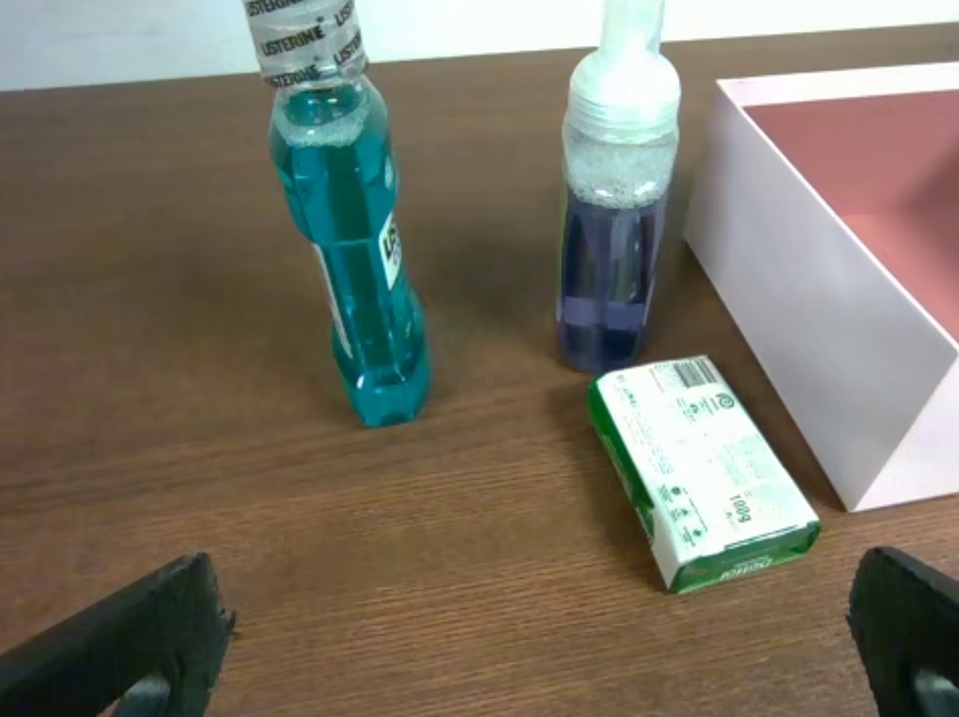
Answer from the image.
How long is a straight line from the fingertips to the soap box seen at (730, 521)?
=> Something like 14.8 cm.
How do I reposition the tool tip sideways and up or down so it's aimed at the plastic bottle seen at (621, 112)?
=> 2.7 cm right and 4.7 cm up.
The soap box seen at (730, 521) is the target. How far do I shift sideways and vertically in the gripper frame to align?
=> It's 6.4 cm right and 7.9 cm down.
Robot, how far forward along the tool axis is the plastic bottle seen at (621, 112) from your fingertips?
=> Approx. 17.7 cm.
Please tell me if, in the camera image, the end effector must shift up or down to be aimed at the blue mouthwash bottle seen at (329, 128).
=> It's up.
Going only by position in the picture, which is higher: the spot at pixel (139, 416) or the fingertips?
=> In the picture, the spot at pixel (139, 416) appears higher than the fingertips.
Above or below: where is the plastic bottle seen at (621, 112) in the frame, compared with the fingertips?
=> In the frame, the plastic bottle seen at (621, 112) is above the fingertips.
